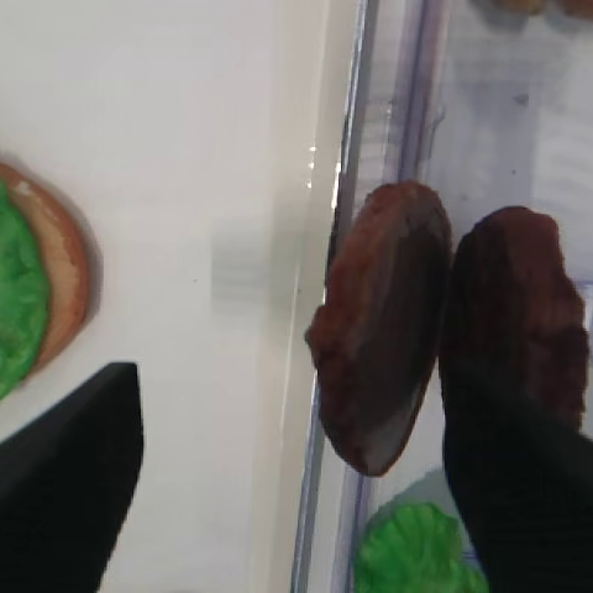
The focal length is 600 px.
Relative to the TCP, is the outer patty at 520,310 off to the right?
Yes.
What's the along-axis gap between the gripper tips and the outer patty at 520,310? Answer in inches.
About 1.4 in along the axis.
